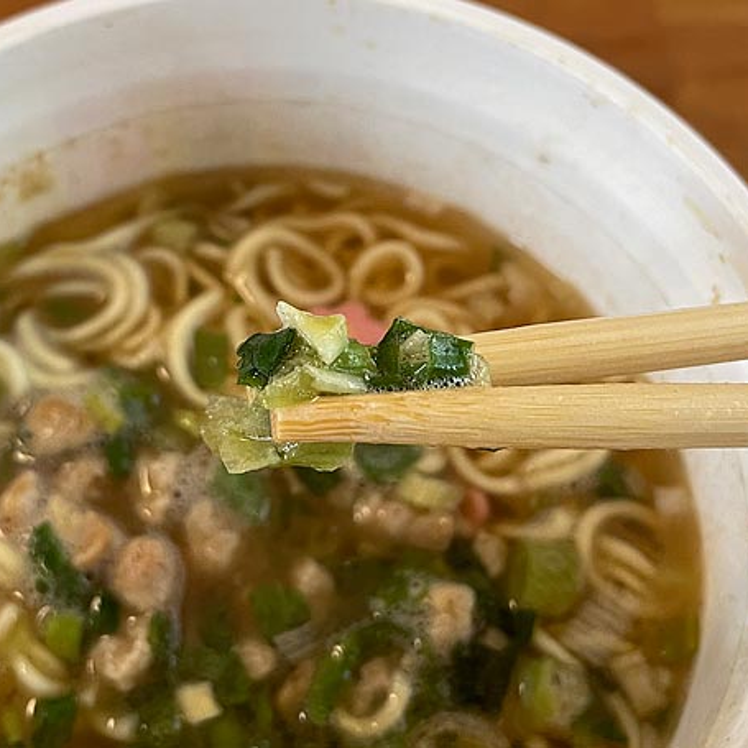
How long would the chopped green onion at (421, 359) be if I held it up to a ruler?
Approximately 10 millimeters.
